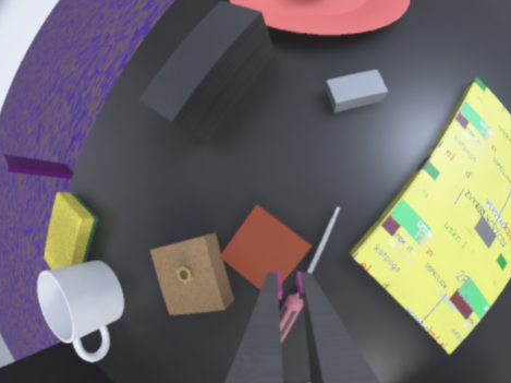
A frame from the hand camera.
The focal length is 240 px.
Should the end effector go left or right so it's aligned with the screwdriver? Answer in a sentence.
That's right.

What 3D move, in the hand's own frame, puts the fingertips on the block at (355,90)? Reply in plain English.
Roughly 0.059 metres to the right, 0.105 metres up and 0.091 metres forward.

where's the box at (204,283) from the tool tip, lateral vertical and depth
Reply in plain English.
Approximately 0.062 metres to the left, 0.047 metres down and 0.038 metres forward.

Moving forward 0.05 metres along where it's aimed, does the hand stay short of the block at (211,69)?
yes

Give me the in-plane correction for aiming the gripper at the book. Reply in plain English.
0.149 metres to the right and 0.020 metres up to line up with the book.

Left or right of the claw is the spot at pixel (454,58)? Tell me briefly.
Right, I think.

